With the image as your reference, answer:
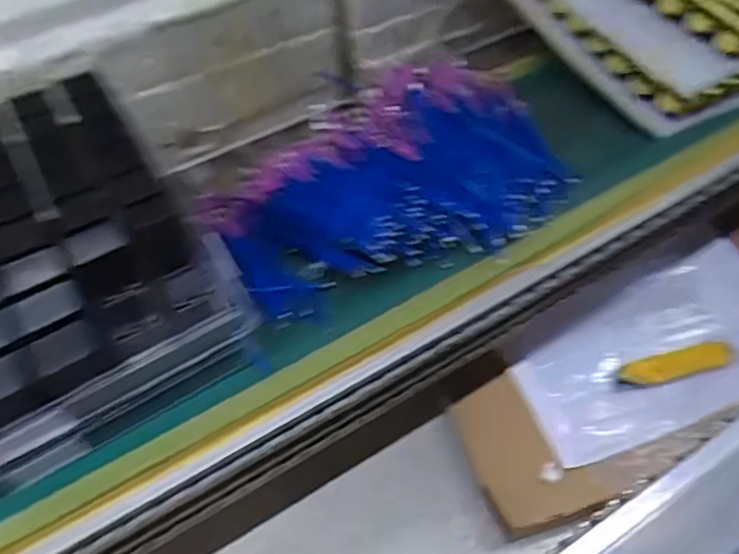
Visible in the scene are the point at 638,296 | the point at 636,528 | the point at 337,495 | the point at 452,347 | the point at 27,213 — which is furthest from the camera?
the point at 638,296

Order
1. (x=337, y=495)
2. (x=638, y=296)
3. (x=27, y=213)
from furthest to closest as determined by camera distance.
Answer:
(x=638, y=296) > (x=337, y=495) > (x=27, y=213)

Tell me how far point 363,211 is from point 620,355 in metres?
0.235

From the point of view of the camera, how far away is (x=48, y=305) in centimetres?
27.9

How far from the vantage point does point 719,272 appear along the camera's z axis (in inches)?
19.36

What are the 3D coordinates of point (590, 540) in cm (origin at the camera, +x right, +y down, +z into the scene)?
(10.2, 12.2, 27.3)

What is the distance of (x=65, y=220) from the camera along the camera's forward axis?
0.306m

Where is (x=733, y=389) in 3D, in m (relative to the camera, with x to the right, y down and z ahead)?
(0.260, 0.080, 0.420)

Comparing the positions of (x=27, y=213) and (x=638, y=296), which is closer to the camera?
(x=27, y=213)

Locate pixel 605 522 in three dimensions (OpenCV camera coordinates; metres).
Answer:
(0.112, 0.116, 0.279)

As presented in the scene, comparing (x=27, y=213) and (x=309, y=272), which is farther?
(x=309, y=272)

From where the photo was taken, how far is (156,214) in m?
0.317

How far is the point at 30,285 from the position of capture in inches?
11.14

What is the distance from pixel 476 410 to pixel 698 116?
0.883 feet

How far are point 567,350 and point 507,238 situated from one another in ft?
0.429

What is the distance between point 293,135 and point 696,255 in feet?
1.140

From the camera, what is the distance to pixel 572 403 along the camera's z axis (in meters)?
0.426

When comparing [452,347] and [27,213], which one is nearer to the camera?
[27,213]

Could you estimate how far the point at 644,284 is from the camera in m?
0.481

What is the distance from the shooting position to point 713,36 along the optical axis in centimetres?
42.8

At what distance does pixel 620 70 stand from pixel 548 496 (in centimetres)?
31.9

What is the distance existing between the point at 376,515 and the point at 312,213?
20.3 centimetres

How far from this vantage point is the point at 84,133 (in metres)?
0.364
